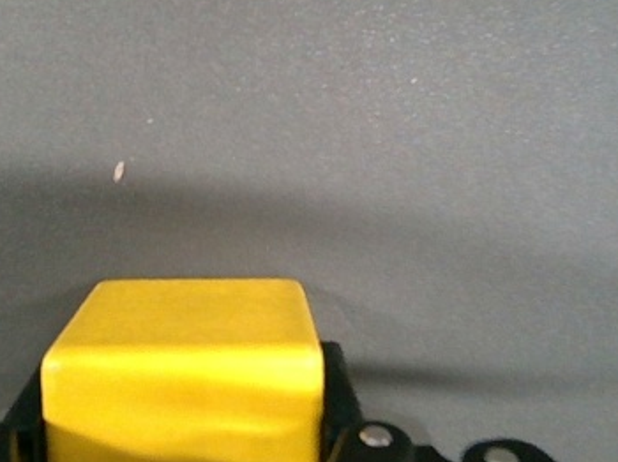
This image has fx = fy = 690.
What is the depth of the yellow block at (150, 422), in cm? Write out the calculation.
Real size ≈ 4.9 cm
Edges: (46, 422), (318, 422)
Size in pixels = 318 − 46 = 272 px
Depth = focal length × real size / size in pixels = 690 × 4.9 / 272 = 12.4 cm
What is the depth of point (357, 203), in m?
0.168
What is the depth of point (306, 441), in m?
0.122
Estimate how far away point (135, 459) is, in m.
0.122
